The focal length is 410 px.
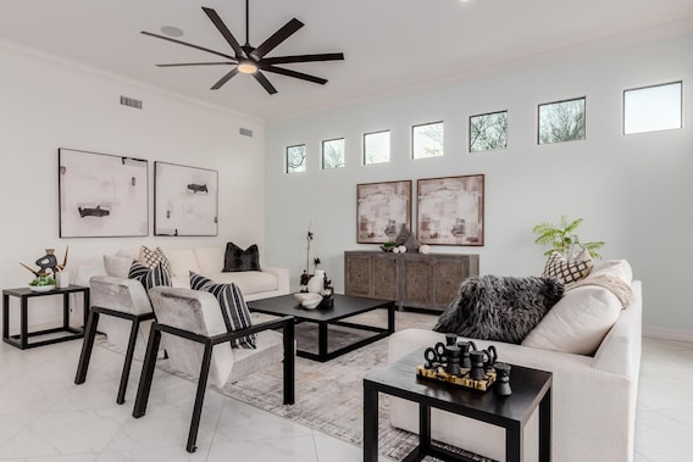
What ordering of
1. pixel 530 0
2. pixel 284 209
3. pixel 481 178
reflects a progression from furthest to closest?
pixel 284 209, pixel 481 178, pixel 530 0

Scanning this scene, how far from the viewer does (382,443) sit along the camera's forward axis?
2250 millimetres

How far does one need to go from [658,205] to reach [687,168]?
452mm

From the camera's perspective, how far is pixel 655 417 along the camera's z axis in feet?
8.71

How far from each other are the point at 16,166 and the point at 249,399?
165 inches

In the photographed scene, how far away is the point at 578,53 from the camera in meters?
5.01

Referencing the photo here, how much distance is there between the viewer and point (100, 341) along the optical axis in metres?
4.30

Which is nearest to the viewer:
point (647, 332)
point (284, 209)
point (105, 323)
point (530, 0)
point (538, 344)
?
point (538, 344)

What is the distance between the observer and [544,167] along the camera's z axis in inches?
207

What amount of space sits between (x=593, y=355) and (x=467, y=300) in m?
0.62

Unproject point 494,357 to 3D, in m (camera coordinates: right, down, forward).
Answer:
(0.60, 0.52, 1.69)

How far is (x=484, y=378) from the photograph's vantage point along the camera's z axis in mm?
1571

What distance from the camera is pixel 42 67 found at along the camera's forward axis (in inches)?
194

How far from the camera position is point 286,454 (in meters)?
2.17

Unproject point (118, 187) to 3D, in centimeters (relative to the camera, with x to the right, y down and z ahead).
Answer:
(-321, -62, 568)

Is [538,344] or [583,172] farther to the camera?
[583,172]

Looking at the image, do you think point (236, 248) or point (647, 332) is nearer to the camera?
point (647, 332)

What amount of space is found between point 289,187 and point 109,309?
4875 mm

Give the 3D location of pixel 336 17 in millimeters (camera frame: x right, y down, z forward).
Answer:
(-109, -2175, 4169)

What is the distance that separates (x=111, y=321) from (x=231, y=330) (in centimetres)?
140

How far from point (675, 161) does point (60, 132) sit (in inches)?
284

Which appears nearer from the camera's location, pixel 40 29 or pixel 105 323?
pixel 105 323

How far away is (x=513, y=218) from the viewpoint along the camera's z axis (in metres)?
5.46
